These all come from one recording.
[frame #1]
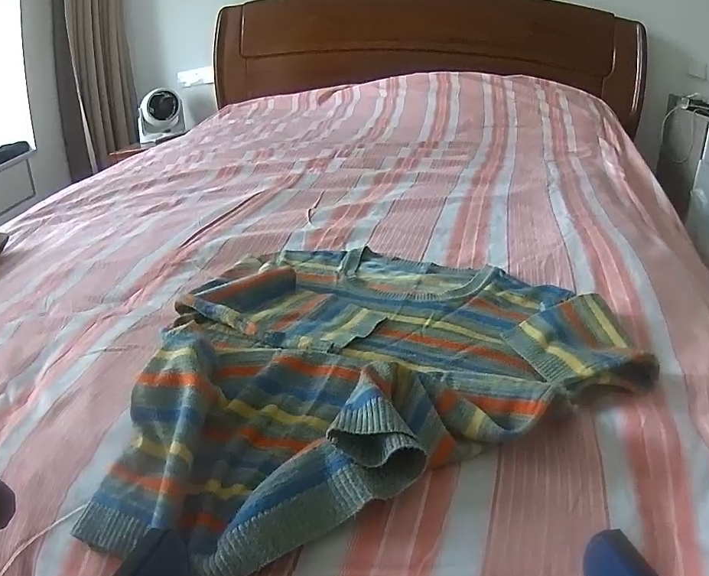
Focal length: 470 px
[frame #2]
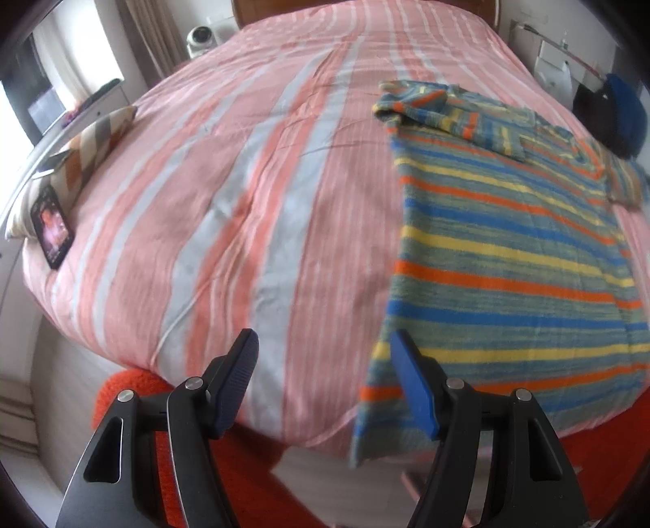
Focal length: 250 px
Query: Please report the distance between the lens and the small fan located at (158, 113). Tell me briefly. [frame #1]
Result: 2.17 m, roughly.
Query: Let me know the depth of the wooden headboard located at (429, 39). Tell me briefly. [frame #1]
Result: Somewhere near 1.72 m.
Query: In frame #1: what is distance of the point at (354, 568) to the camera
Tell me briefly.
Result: Somewhere near 0.23 m.
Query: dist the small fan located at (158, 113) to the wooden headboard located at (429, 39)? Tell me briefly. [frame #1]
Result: Roughly 1.36 m in a straight line.
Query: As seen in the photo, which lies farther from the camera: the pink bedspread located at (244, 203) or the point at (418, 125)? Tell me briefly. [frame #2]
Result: The point at (418, 125), by depth.
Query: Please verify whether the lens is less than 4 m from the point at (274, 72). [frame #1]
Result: yes
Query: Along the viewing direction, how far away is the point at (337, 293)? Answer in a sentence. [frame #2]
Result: The depth is 0.17 m.
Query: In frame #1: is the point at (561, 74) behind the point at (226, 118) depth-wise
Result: no
